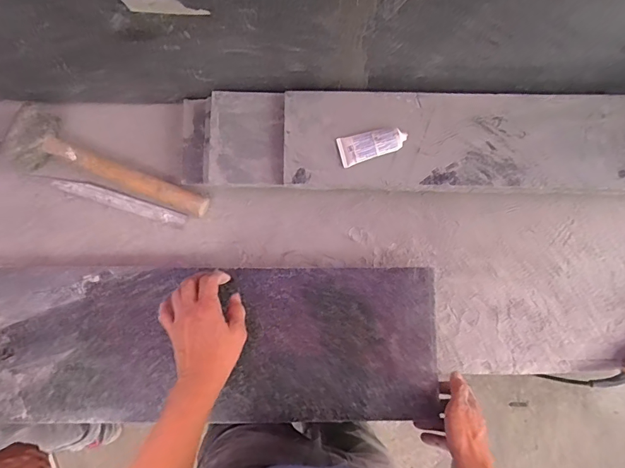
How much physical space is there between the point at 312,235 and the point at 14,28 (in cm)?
48.1

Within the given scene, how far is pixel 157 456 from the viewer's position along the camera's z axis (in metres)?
0.384

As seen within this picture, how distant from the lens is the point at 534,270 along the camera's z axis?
673 millimetres

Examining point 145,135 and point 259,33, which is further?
point 145,135

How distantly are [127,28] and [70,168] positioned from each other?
0.290 m

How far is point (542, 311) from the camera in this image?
66.0cm

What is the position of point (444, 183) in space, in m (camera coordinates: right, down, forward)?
(0.197, -0.075, 0.608)

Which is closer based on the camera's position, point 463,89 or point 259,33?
point 259,33

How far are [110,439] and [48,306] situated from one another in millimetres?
933

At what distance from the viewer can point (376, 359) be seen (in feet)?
1.970

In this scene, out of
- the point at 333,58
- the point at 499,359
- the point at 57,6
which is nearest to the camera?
the point at 57,6

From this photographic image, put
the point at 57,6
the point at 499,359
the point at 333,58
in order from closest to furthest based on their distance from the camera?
the point at 57,6, the point at 333,58, the point at 499,359

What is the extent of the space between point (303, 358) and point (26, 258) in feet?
1.558

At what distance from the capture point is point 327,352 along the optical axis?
60.3cm

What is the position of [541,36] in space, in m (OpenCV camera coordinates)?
(0.309, -0.265, 0.546)

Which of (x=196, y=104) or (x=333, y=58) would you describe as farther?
(x=196, y=104)

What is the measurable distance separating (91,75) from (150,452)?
1.751 ft

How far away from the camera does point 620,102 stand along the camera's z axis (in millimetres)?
624

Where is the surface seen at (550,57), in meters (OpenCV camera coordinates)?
(0.344, -0.256, 0.587)

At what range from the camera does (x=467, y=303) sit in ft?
2.164

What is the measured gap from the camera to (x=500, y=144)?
2.028 feet

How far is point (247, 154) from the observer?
2.039ft

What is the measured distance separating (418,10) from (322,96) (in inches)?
7.15
